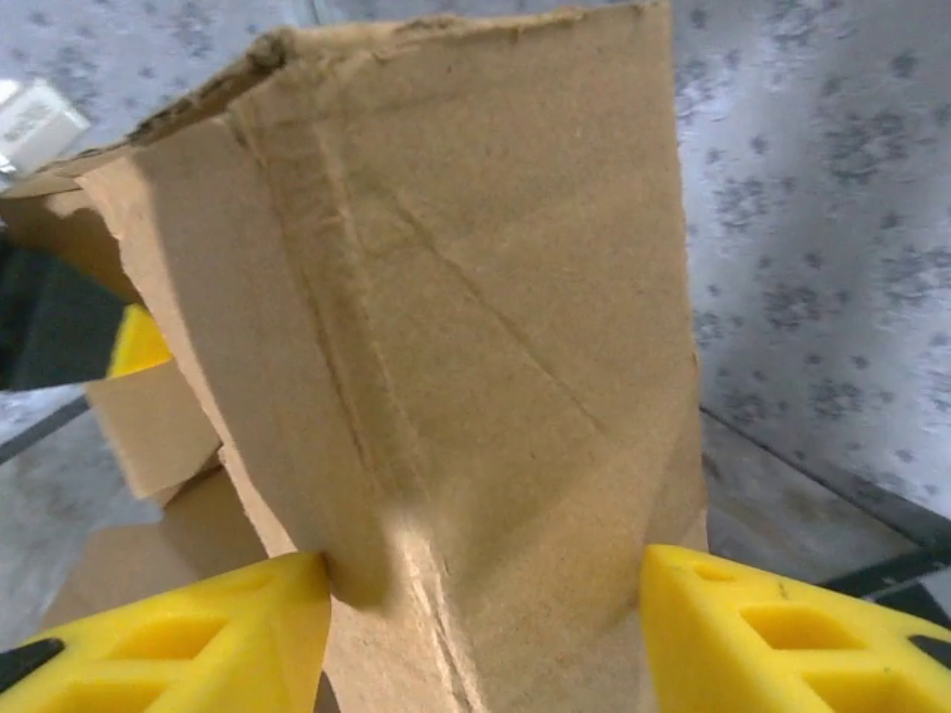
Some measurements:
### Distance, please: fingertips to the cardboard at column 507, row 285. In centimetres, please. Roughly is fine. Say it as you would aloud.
five centimetres

